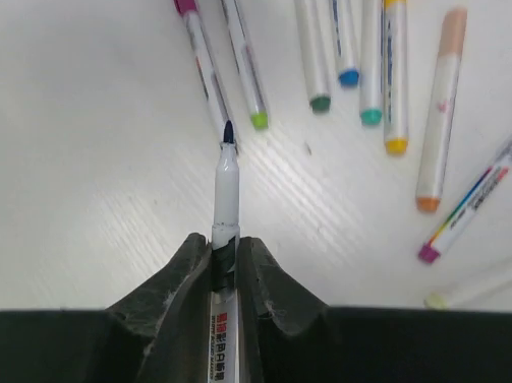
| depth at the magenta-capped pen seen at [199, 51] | 10.1 inches |
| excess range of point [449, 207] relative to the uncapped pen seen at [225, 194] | 3.6 inches |
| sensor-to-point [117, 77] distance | 10.6 inches |
